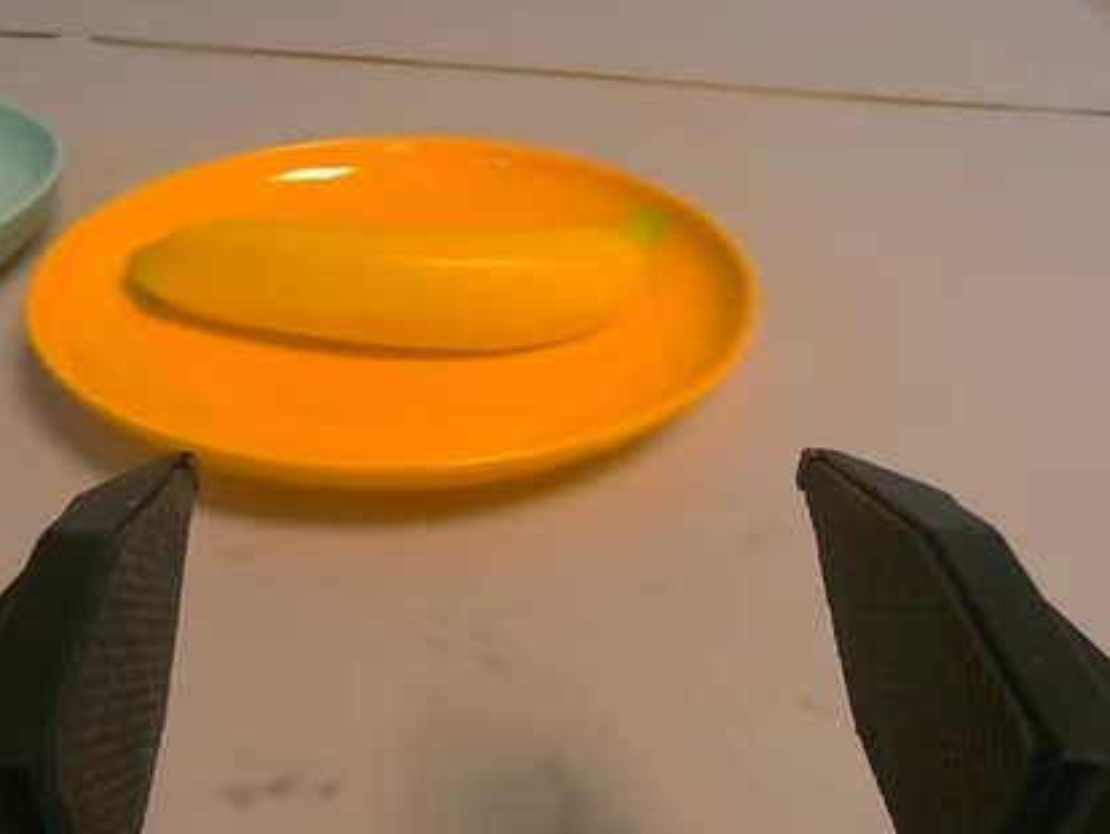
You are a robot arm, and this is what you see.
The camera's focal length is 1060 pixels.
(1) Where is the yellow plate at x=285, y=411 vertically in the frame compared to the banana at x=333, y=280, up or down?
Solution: down
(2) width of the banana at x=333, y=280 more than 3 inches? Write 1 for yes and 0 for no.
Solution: 0
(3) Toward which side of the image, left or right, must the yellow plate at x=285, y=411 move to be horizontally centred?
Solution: right
